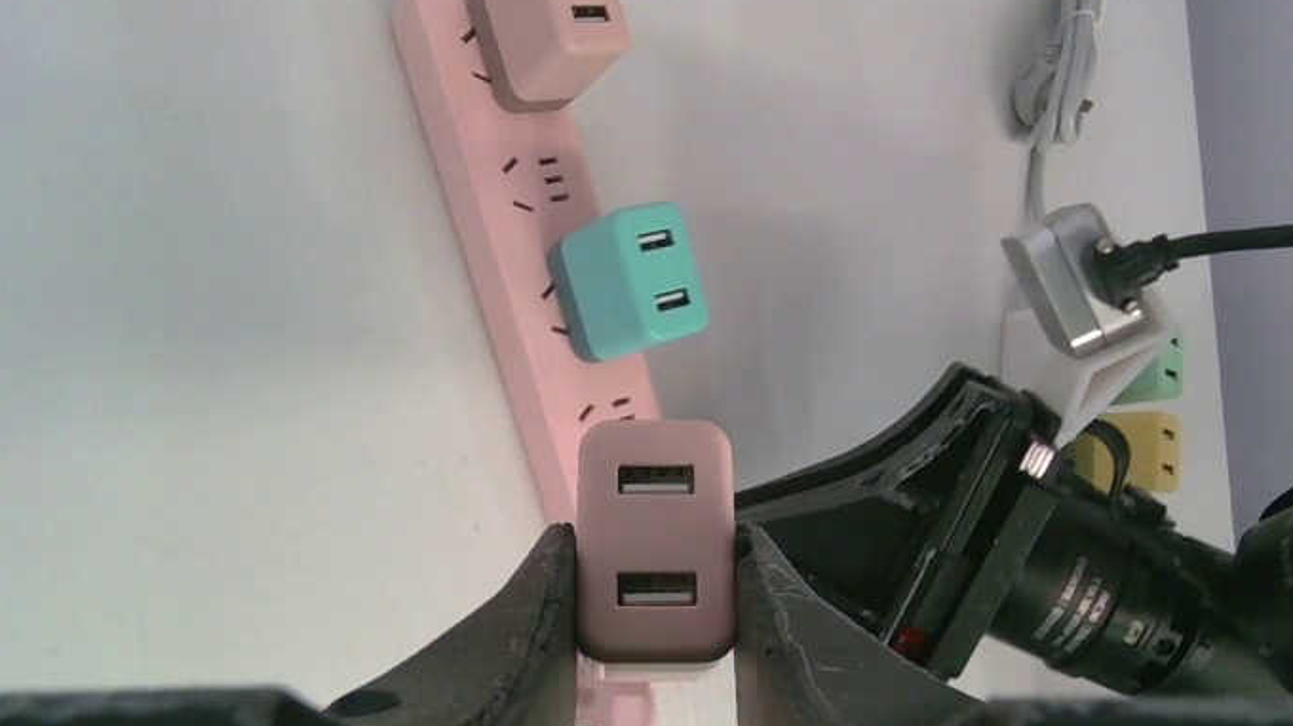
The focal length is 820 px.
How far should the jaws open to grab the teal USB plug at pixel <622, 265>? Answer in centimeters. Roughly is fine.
5 cm wide.
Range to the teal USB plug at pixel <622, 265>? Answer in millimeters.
Close to 250 mm.
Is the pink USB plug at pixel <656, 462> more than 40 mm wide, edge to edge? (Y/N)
N
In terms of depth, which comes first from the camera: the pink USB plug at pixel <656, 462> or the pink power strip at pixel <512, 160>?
The closer one is the pink USB plug.
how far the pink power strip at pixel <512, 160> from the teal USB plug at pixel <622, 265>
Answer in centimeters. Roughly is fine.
Around 6 cm.
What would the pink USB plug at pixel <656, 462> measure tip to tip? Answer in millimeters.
I'd guess 38 mm.
